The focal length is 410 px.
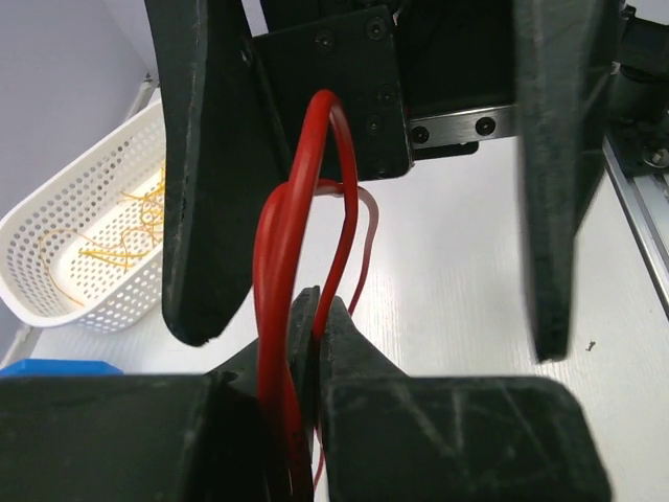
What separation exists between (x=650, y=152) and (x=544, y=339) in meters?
0.53

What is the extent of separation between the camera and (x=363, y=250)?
0.47 metres

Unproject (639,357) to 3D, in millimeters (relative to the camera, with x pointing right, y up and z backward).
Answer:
(272, -90, -364)

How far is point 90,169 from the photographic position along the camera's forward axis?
565mm

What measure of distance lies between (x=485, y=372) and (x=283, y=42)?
351mm

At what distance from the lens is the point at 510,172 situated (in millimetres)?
504

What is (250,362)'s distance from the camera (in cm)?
8.4

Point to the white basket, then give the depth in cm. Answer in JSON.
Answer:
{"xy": [63, 293], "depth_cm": 52.6}

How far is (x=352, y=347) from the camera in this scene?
0.09 metres

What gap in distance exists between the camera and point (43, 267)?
0.54 meters

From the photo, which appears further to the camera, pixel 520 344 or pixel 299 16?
pixel 520 344

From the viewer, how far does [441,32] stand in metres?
0.12

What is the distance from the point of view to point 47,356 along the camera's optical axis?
492 mm

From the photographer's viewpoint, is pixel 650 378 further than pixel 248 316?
No

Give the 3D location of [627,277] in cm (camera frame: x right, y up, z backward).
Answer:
(29.0, -2.1, -40.5)

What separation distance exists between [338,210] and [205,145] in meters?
0.44

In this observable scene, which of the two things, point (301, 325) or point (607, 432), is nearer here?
point (301, 325)
